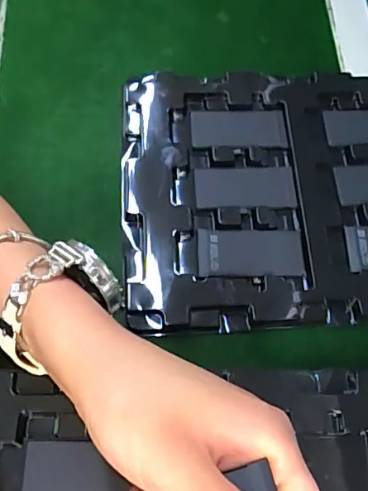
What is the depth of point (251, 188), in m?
0.359
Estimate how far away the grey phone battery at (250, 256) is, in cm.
34.3
